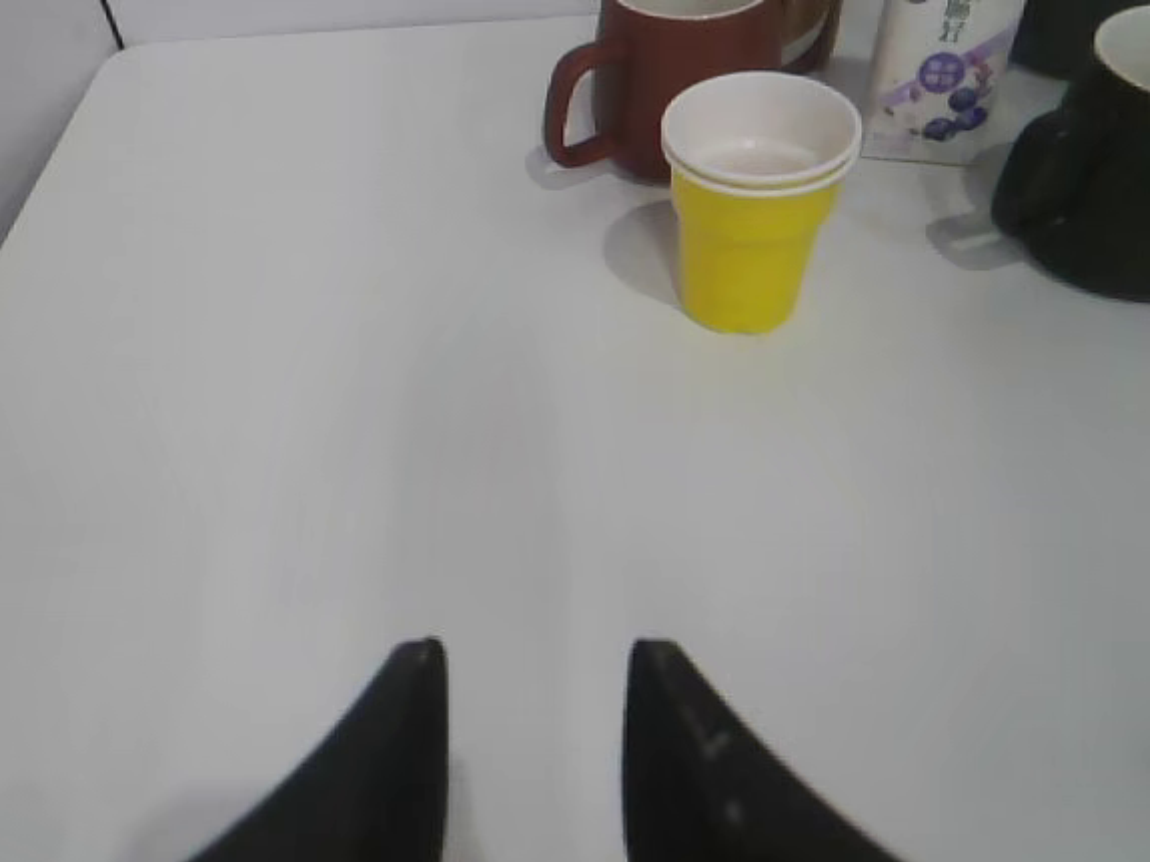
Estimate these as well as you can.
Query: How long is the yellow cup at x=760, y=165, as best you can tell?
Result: 9.8 cm
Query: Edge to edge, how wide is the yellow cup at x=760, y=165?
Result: 5.7 cm
